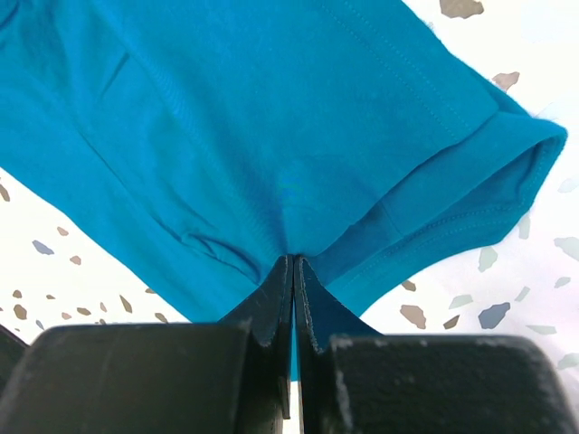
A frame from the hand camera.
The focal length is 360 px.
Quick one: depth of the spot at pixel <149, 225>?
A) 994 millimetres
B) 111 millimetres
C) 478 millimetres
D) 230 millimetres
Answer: D
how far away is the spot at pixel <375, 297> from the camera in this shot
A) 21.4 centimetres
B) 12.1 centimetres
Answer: A
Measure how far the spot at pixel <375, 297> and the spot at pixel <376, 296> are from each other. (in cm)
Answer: 0.1 centimetres
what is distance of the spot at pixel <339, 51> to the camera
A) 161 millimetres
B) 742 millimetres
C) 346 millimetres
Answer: A
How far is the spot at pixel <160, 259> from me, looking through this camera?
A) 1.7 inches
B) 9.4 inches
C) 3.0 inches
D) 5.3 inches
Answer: B
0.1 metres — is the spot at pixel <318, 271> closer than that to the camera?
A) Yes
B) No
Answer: B
